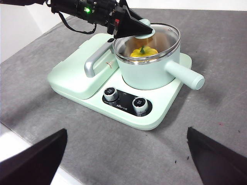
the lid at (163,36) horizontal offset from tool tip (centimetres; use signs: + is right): +9.1
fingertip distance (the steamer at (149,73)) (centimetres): 27.3
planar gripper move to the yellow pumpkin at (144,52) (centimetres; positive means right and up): [+4.5, +0.6]
